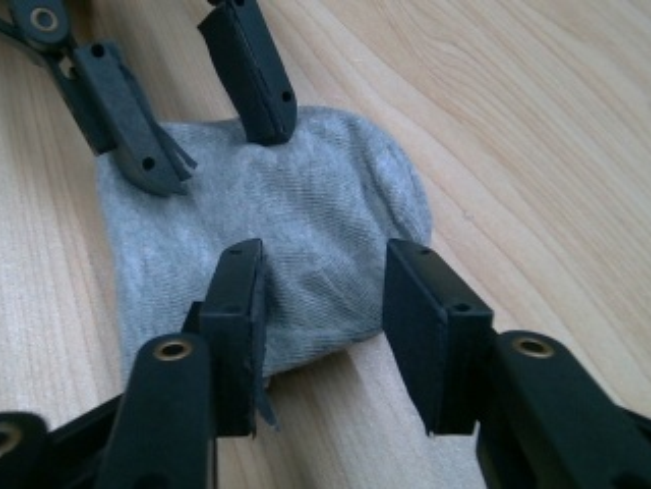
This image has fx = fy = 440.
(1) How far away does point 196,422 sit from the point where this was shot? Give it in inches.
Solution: around 2.0 inches
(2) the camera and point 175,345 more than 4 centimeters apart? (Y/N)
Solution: Y
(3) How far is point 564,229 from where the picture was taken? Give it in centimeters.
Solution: around 16.2 centimeters
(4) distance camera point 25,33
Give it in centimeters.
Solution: around 9.2 centimeters
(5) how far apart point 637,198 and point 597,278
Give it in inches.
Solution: around 1.8 inches
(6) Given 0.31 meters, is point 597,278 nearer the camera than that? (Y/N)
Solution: Y
